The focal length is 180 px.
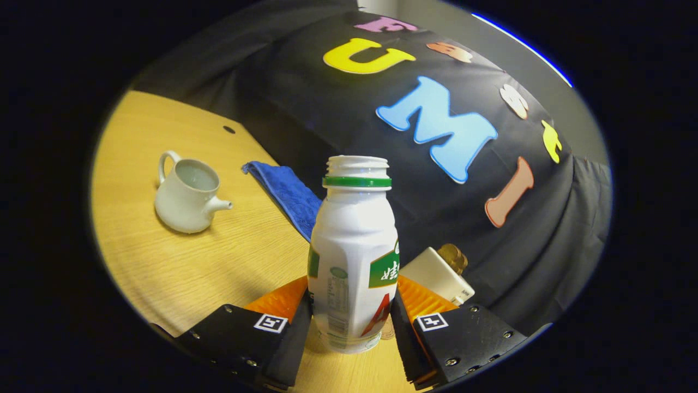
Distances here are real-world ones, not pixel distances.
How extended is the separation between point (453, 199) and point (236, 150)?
2.200 ft

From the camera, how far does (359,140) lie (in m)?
0.486

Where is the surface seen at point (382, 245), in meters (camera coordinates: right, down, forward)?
(0.016, 0.025, 0.080)

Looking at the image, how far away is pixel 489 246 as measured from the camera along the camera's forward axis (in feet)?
1.563

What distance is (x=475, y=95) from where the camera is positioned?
0.421 meters

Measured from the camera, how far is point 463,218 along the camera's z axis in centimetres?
47.7

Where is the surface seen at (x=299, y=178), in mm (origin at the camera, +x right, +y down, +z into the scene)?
(-161, -80, 534)

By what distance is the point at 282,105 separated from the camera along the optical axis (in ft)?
1.662

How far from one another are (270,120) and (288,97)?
11.7 cm

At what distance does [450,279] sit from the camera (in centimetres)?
28.1

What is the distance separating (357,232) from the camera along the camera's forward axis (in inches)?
3.09

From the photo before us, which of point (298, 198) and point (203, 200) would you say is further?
point (298, 198)

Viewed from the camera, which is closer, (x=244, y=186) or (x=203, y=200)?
(x=203, y=200)

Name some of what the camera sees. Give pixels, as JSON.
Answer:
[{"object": "water bottle", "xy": [353, 256]}]

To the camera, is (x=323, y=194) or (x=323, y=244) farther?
(x=323, y=194)

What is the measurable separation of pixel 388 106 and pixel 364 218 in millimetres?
519

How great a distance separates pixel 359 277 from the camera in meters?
0.077

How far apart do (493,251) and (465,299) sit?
0.355 metres
